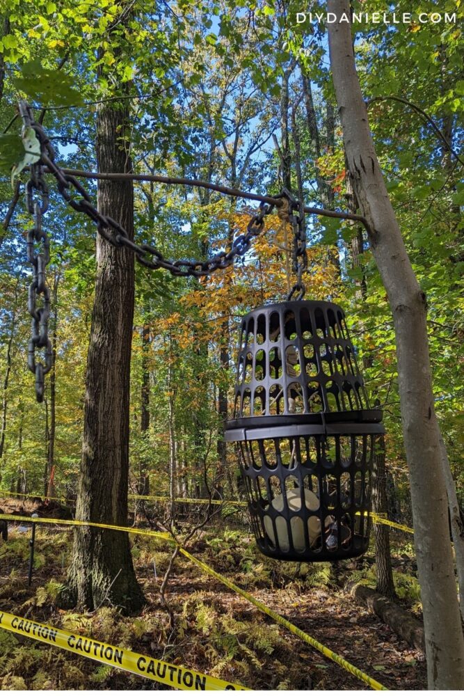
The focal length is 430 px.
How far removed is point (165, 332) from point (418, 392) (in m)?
8.18

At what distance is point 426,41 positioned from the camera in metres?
3.12

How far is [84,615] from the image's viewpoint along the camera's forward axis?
3.81 meters

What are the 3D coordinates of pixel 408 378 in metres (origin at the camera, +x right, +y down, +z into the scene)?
(0.55, 0.10, 1.33)

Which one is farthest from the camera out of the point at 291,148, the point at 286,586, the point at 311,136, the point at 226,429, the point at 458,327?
the point at 291,148

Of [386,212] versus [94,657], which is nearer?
[386,212]

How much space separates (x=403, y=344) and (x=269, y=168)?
14492mm

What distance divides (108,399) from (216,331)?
3.44m

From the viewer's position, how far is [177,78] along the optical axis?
4602 mm

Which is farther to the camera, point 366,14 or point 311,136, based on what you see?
point 311,136

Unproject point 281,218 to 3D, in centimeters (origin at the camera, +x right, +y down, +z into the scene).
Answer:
(17, -45, 147)

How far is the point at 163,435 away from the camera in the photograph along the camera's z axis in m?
10.7

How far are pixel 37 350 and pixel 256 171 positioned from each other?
15185 millimetres

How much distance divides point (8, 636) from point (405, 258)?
168 inches

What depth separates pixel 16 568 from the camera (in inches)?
209

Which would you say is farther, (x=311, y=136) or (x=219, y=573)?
(x=311, y=136)

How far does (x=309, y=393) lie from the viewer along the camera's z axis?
116 cm

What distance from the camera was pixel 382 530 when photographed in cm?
544

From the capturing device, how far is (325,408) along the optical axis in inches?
43.5

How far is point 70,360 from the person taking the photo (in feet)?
41.2

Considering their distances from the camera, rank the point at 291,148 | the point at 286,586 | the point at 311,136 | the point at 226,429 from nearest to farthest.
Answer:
the point at 226,429, the point at 286,586, the point at 311,136, the point at 291,148

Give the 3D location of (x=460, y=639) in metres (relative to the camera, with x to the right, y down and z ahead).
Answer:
(0.65, 0.83, 1.22)

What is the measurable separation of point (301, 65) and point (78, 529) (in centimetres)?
449
